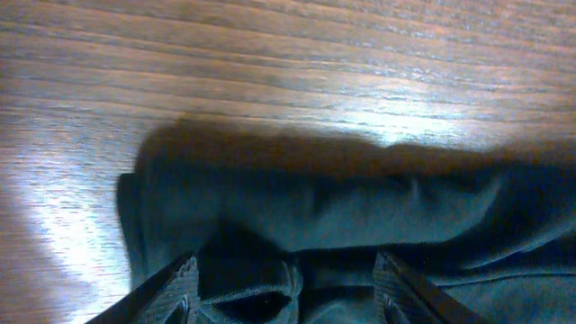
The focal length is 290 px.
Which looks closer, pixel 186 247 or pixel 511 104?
pixel 186 247

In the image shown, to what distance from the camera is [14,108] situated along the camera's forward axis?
0.101m

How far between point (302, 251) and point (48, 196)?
0.354ft

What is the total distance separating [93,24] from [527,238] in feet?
0.682

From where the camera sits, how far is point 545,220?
14.7cm

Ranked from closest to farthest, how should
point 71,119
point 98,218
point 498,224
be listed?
1. point 71,119
2. point 98,218
3. point 498,224

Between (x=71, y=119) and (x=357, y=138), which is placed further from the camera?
(x=357, y=138)

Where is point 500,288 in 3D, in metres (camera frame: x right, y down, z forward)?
(0.112, 0.067, 0.153)

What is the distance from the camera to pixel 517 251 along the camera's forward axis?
0.490ft

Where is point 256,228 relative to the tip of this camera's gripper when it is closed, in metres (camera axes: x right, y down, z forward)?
(-0.012, -0.007, 0.023)

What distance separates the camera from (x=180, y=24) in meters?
0.098

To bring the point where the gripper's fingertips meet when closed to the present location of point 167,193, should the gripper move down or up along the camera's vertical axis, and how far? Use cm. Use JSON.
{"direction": "up", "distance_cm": 2.2}

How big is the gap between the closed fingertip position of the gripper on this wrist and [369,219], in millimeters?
49

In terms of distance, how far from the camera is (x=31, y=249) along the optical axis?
0.419ft

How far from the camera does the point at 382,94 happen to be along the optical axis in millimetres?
124

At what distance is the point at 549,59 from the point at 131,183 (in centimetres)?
18.7

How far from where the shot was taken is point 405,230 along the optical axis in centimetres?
13.4

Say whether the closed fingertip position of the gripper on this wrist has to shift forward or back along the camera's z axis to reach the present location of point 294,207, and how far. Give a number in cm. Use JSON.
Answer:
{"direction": "forward", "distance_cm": 2.3}

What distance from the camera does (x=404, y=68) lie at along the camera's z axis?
0.120 m

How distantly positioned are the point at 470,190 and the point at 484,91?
1.84 inches

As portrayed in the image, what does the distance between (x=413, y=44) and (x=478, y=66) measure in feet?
0.113

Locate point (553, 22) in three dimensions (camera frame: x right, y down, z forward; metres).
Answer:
(0.112, -0.059, 0.123)

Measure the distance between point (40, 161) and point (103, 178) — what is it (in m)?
0.022

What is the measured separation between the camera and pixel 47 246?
12.8cm

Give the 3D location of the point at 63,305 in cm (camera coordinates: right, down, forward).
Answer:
(-11.4, 7.2, 14.6)

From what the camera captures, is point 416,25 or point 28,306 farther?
point 28,306

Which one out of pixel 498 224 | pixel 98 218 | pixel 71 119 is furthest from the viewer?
pixel 498 224
